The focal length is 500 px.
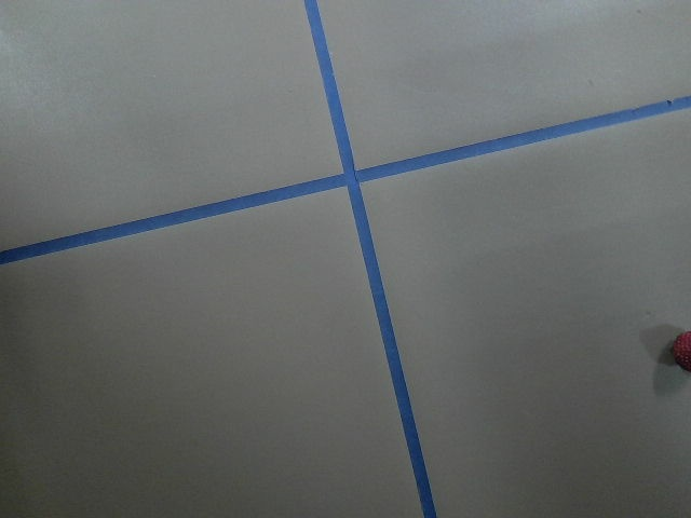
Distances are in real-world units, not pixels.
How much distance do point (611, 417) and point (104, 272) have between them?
415mm

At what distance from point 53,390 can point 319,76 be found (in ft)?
1.054

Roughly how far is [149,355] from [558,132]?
0.368 metres

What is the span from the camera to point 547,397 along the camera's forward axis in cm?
39.6

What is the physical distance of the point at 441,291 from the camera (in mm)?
397

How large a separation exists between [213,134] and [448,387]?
0.272 metres

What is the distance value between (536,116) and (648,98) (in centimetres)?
9.3

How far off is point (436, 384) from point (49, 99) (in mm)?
379

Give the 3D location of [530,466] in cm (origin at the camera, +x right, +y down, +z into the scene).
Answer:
(14.5, 16.1, 39.4)

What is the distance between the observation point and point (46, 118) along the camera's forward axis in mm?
393

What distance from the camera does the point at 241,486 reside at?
38.9 cm

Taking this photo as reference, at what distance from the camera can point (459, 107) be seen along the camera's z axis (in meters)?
0.401

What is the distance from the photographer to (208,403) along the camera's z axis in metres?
0.390

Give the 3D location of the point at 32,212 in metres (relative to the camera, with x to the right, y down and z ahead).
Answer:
(-0.244, -0.039, 0.391)

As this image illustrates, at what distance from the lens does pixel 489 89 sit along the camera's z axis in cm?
40.2

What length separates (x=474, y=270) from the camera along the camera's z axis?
1.304 ft

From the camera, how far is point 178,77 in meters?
0.397

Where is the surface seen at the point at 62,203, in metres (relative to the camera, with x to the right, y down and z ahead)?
(-0.222, -0.046, 0.392)
